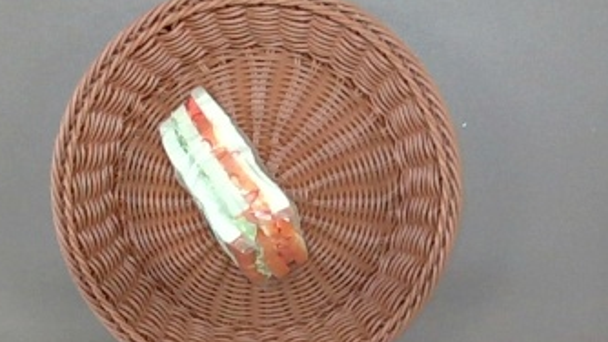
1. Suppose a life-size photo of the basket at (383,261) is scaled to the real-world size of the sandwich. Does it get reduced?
Yes
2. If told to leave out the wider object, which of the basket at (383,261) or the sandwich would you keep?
The sandwich
